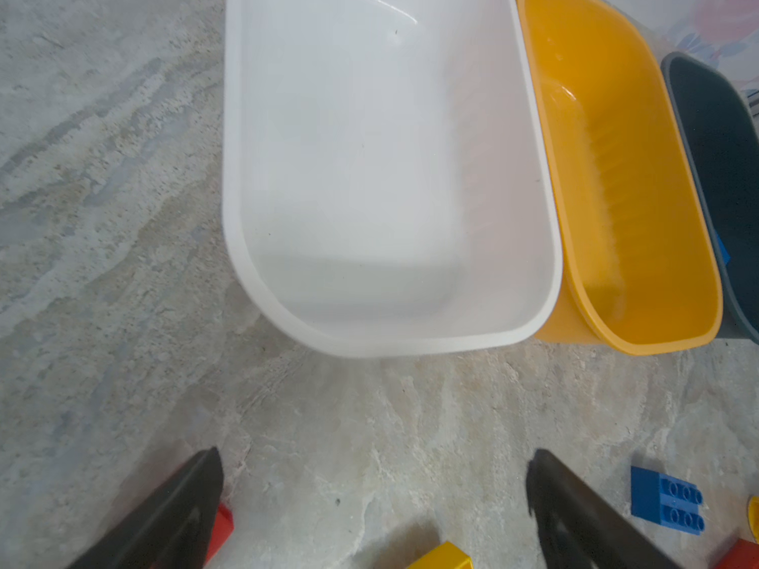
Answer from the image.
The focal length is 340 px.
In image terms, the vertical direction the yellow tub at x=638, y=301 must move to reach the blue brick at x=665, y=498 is down.
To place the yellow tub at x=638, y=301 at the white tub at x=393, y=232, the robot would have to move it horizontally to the left in the image.
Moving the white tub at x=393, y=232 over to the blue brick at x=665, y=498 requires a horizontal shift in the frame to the right.
